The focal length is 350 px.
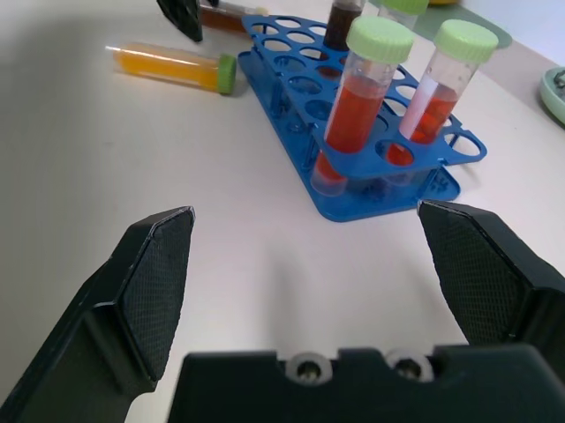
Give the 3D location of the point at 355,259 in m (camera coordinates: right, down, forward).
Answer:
(0.047, 0.030, 0.213)

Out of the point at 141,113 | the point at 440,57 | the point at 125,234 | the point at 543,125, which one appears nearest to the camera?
the point at 125,234

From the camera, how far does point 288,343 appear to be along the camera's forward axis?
0.566ft

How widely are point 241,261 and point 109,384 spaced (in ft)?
0.453

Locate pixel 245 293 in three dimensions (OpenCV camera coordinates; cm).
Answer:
(-1.7, 4.4, 18.7)

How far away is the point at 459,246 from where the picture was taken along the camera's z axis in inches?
3.18

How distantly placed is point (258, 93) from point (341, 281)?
7.76 inches

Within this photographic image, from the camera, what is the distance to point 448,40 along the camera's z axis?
0.646 feet

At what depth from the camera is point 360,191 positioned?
0.253 m

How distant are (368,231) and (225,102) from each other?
0.170 meters

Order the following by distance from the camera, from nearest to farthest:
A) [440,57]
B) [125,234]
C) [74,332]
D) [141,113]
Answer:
[74,332]
[125,234]
[440,57]
[141,113]

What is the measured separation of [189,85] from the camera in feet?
1.027

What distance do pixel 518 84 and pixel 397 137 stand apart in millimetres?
332

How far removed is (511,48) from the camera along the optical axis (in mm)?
536

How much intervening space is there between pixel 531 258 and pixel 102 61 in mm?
352

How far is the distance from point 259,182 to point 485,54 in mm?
156

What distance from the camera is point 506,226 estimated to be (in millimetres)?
74

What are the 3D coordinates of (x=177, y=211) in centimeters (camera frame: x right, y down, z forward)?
(-2.7, 0.0, 9.2)

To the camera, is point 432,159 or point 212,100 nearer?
point 432,159

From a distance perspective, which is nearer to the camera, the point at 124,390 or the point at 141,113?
the point at 124,390

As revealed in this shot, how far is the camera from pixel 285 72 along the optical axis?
28.0 centimetres

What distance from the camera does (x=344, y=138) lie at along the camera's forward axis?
0.215 metres

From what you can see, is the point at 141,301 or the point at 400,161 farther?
the point at 400,161
